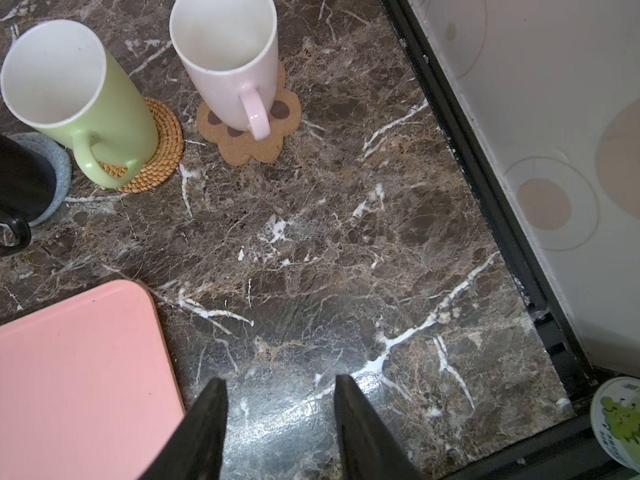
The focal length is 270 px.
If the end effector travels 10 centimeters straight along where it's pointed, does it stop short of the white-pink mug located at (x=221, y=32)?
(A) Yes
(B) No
A
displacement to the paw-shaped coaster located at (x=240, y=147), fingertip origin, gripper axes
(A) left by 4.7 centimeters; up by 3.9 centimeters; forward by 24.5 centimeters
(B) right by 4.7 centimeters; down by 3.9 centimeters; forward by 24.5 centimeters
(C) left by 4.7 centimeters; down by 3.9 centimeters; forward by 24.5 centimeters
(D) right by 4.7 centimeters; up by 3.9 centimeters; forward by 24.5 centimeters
A
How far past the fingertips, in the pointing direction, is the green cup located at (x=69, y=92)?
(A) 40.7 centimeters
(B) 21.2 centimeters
B
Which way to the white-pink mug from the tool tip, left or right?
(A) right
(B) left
B
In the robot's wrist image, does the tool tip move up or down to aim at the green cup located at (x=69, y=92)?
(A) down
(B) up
B
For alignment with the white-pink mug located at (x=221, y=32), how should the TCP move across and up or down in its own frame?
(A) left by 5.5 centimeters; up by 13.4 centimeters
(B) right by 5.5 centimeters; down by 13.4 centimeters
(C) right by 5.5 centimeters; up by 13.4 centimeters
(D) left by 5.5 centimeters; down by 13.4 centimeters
A
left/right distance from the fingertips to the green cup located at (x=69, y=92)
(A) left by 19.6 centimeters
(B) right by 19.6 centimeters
A
